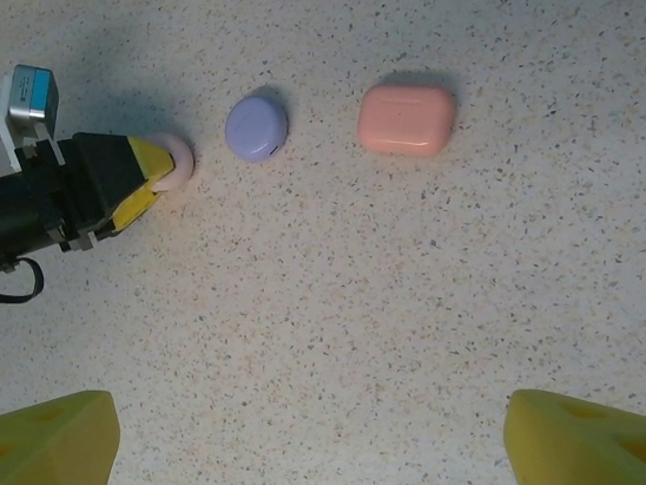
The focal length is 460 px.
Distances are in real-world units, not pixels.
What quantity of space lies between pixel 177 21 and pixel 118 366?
1.006 ft

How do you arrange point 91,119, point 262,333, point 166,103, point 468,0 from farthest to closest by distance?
point 91,119
point 166,103
point 262,333
point 468,0

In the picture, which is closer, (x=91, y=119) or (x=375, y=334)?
(x=375, y=334)

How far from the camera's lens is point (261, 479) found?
1.085ft

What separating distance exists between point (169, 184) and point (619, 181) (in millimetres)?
310

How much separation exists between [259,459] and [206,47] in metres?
0.329

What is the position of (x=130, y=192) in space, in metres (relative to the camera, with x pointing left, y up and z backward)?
(0.134, 0.034, -0.314)

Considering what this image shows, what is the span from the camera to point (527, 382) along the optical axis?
267 millimetres

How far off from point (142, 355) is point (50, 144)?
0.604ft

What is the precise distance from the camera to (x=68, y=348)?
422 mm

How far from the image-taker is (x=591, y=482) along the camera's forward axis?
6.9 centimetres

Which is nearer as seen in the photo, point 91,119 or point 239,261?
point 239,261

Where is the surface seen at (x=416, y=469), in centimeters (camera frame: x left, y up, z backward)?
(-5.8, -14.1, -28.8)

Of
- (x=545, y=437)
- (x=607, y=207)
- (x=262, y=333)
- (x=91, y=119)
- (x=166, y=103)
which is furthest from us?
(x=91, y=119)

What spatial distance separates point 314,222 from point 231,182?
0.080 m

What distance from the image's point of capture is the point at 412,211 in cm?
30.2

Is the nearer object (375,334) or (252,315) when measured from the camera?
(375,334)

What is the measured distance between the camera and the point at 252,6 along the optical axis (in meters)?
0.367

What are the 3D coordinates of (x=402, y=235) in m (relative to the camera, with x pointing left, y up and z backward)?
(-0.051, 0.005, -0.303)

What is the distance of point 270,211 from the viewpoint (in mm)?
345

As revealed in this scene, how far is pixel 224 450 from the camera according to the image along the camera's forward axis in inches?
13.57

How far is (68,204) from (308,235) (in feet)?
0.531

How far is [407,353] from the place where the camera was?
0.971 feet
